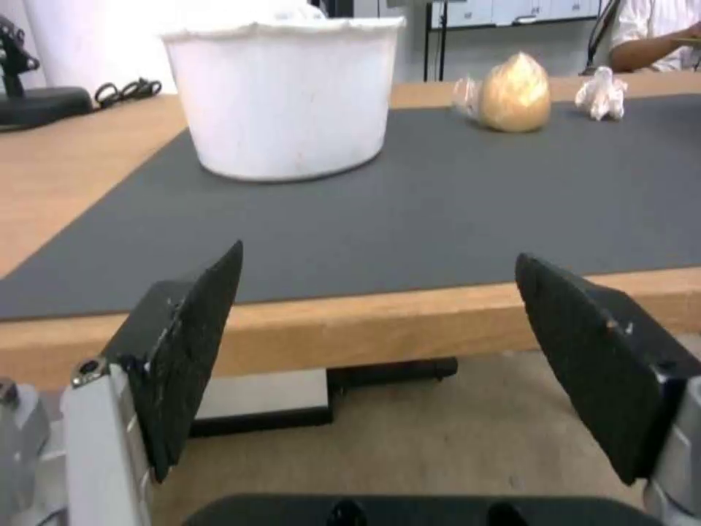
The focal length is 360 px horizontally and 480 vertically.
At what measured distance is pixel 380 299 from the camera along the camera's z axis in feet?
0.590

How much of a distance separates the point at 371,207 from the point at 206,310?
0.554ft

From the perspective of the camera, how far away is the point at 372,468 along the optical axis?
1038 millimetres

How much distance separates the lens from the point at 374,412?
118.4 centimetres

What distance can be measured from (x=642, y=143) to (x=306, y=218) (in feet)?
1.138

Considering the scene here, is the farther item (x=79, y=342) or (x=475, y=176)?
(x=475, y=176)

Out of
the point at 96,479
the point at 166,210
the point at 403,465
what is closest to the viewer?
the point at 96,479

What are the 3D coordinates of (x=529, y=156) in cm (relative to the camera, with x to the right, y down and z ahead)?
(16.9, -7.6, 33.1)

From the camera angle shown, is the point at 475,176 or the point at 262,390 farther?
the point at 262,390

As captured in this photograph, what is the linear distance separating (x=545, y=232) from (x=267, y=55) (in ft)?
0.667

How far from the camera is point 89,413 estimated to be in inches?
2.61

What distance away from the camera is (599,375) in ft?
0.276

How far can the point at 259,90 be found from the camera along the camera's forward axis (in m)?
0.258

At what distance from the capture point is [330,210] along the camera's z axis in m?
0.254

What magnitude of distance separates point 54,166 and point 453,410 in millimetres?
1130

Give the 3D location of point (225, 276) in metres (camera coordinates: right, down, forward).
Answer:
(-0.039, 0.003, 0.114)

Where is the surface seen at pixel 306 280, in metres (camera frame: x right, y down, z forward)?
(-0.023, 0.006, 0.191)

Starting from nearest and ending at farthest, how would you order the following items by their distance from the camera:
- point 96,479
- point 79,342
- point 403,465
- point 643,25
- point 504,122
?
point 96,479 → point 79,342 → point 504,122 → point 403,465 → point 643,25

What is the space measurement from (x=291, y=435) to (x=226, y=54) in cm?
103.3

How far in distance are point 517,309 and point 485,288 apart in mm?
17

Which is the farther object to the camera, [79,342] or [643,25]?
[643,25]

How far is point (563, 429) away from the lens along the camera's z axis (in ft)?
3.627

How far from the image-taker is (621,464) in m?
0.078
